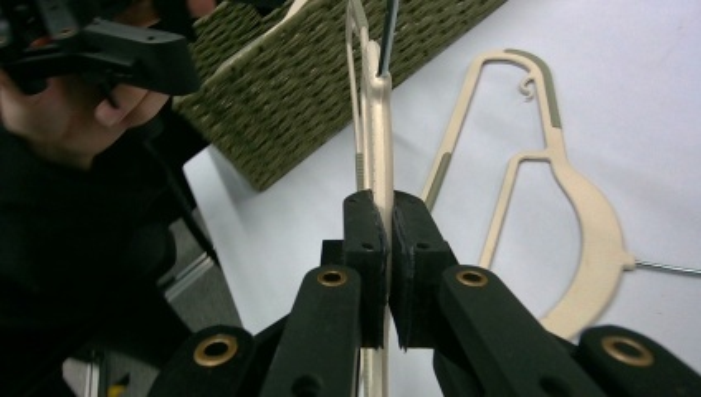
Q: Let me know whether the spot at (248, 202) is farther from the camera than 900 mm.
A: No
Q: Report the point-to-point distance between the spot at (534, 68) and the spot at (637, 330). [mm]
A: Around 224 mm
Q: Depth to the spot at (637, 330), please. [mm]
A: Around 167 mm
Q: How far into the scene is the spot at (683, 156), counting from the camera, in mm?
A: Around 208 mm
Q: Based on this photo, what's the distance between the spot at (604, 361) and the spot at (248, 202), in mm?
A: Around 352 mm
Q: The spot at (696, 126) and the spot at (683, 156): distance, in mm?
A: Around 25 mm
